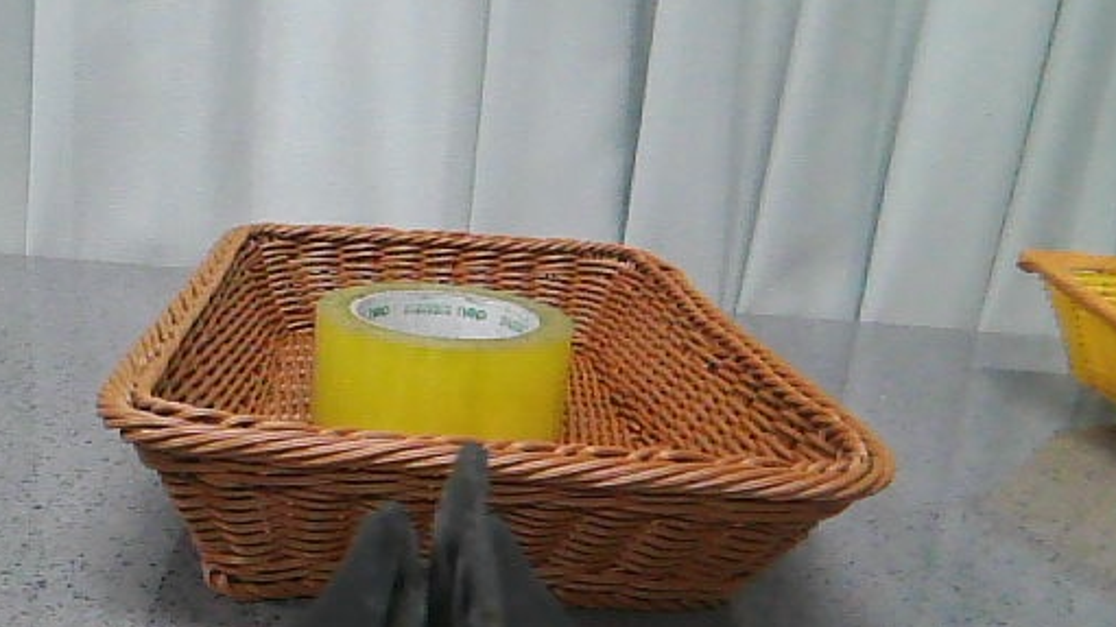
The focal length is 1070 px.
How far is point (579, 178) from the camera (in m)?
0.782
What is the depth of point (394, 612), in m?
0.095
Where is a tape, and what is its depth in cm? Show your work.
Position in the image: (413, 357)
Endpoints: (316, 350), (566, 369)
Apparent span = √((566 - 316)² + (369 - 350)²) = 251 px
True span ≈ 10.3 cm
Distance = focal length × true span / apparent span = 1070 × 10.3 / 251 = 43.9 cm
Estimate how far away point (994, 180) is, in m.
0.798
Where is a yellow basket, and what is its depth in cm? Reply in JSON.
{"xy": [1093, 287], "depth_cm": 59.7}
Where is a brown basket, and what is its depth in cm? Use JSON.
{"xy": [699, 459], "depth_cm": 31.2}
